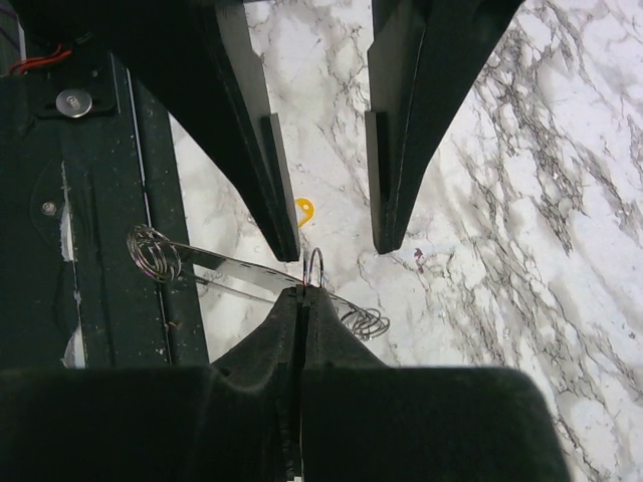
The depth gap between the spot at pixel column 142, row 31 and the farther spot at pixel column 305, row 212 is 31.0 centimetres.
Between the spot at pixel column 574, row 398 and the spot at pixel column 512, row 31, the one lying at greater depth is the spot at pixel column 512, row 31.
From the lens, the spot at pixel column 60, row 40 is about 36.1 centimetres away.
